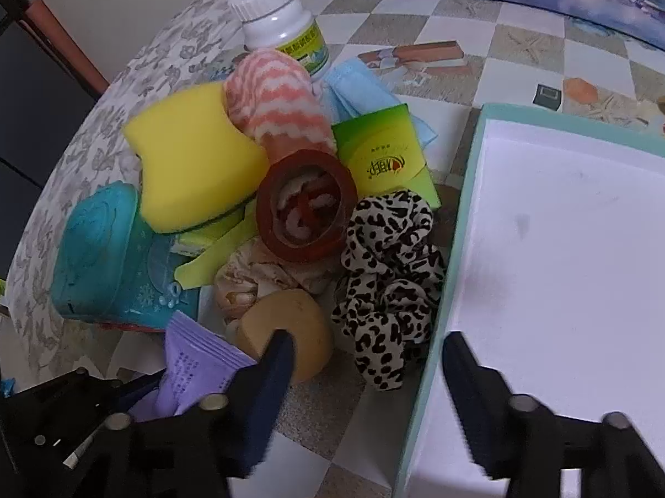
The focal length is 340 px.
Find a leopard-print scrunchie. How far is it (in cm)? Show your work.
Position in the image: (393, 278)
Opposite edges: (371, 383), (406, 190)
Size in pixels = sqrt((406 - 371)**2 + (383 - 190)**2) = 196 px
True size ~ 9.5 cm
Depth = focal length * true size / size in pixels = 340 * 9.5 / 196 = 16.5 cm
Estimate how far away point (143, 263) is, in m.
0.159
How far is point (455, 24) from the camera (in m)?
0.261
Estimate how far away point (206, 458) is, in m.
0.056
